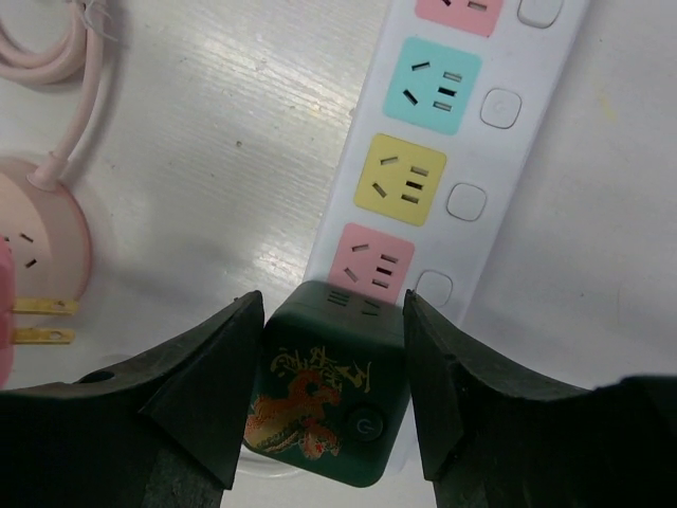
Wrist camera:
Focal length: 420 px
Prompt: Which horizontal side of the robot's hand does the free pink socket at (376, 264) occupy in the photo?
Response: Right

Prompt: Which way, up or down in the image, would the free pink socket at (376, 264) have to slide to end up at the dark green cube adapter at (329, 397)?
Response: Down

